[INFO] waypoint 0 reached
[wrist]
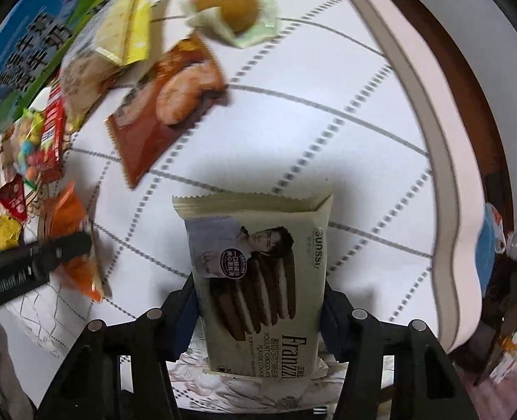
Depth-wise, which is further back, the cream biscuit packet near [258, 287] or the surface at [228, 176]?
The surface at [228, 176].

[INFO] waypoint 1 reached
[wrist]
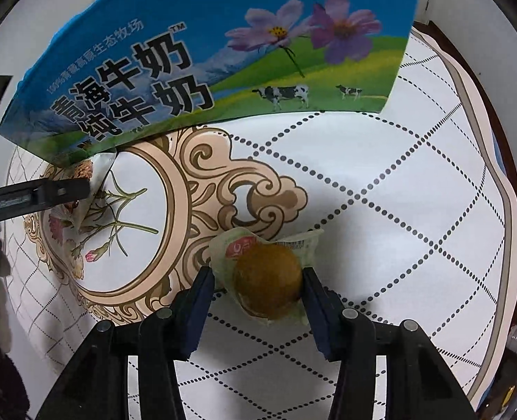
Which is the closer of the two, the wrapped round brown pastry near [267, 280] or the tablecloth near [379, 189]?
The wrapped round brown pastry.

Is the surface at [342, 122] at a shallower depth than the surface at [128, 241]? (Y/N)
Y.

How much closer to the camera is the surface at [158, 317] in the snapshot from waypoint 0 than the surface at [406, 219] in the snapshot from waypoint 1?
4.7 cm.

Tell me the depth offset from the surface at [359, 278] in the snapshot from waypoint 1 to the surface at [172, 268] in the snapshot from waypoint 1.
3.2 cm.

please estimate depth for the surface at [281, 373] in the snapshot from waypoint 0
8.4 cm.

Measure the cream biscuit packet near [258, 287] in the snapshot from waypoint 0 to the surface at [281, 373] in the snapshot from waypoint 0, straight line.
5.3 cm.

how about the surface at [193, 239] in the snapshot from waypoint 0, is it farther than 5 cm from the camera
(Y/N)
Y.

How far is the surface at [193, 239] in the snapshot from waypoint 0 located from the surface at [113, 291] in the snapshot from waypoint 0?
11.9 cm.

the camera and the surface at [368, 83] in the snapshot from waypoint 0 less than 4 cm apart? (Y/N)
N.

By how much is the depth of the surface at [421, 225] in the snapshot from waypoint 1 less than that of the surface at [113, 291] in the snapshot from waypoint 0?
2.4 cm.

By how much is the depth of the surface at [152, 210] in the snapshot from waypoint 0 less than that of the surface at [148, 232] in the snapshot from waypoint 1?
3.6 cm.

